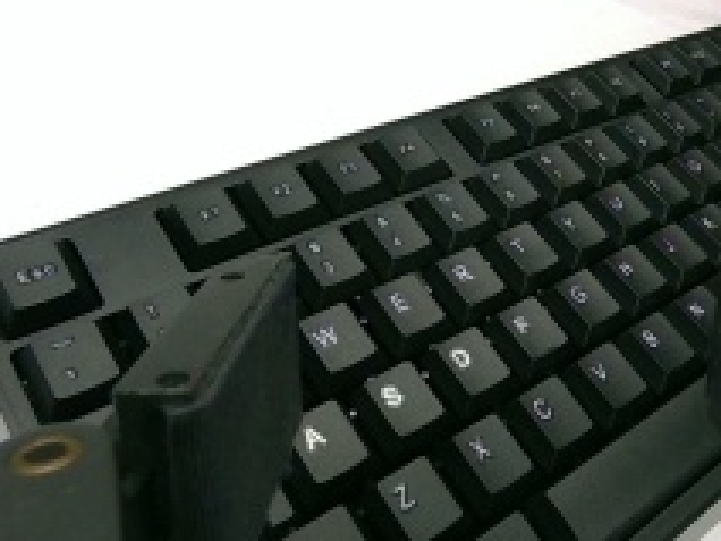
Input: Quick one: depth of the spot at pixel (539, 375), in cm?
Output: 16.6
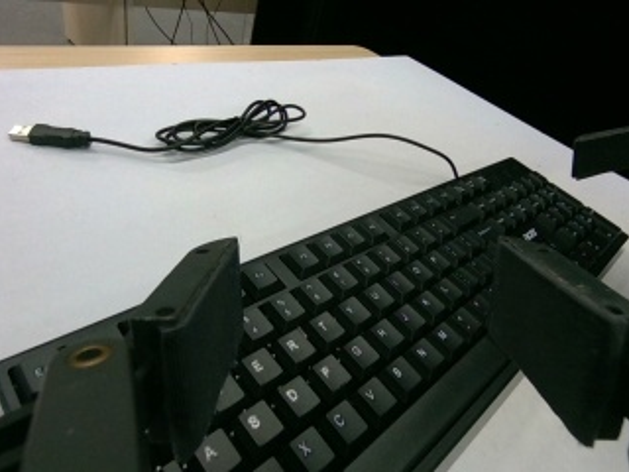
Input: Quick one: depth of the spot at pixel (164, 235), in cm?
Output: 24.7
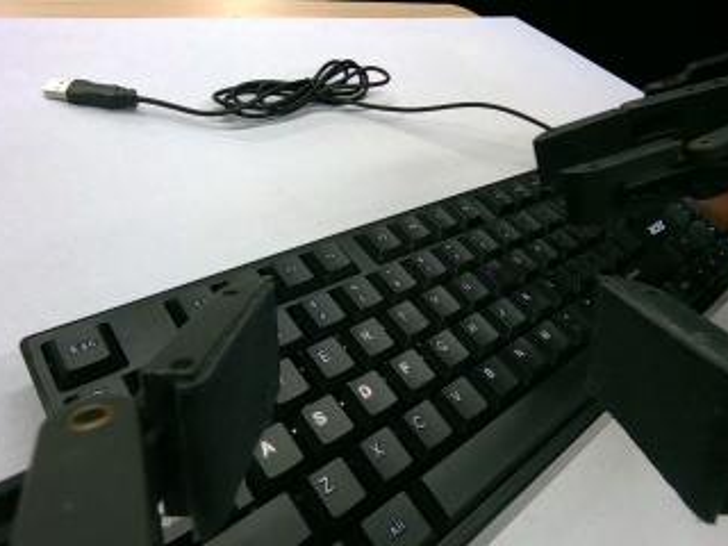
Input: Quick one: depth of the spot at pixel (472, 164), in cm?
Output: 33.3
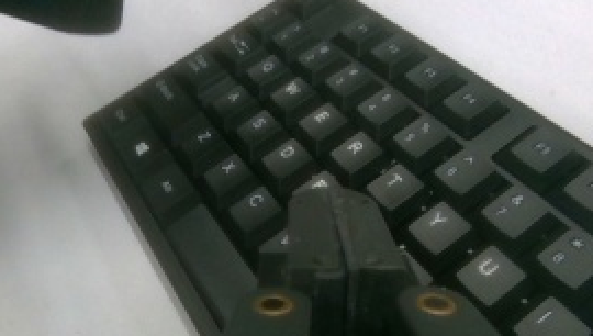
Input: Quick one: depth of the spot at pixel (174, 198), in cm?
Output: 16.4
